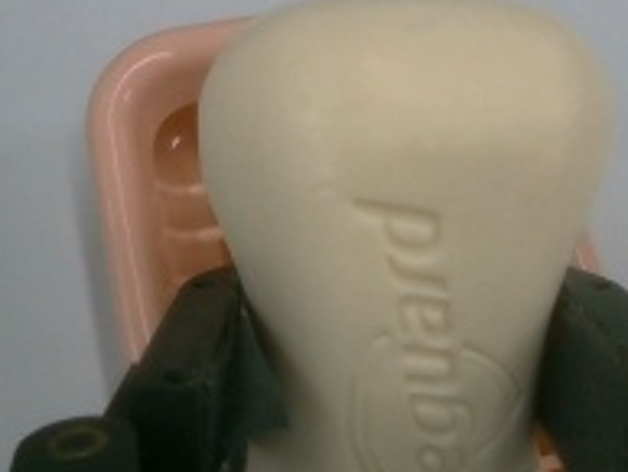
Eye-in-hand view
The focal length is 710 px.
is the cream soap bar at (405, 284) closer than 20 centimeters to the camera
Yes
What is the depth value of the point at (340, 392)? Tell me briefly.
8.5 centimeters, roughly.
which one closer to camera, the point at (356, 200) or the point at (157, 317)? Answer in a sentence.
The point at (356, 200) is the nearer one.
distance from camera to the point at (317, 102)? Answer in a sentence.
I'd say 8.0 centimeters.
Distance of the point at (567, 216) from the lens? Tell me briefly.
Roughly 8.5 centimeters.
